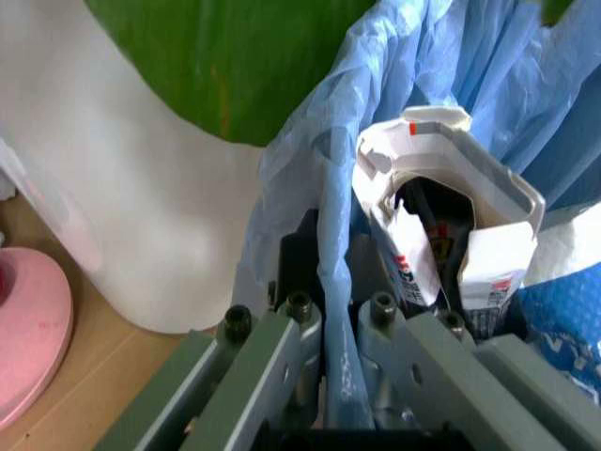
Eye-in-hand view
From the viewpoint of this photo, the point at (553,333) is thirteen centimetres away.
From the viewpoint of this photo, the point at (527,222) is eleven centimetres away.
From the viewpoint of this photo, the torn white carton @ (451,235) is thirteen centimetres away.
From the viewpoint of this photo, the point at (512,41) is seventeen centimetres away.
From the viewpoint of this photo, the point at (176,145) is twenty-two centimetres away.
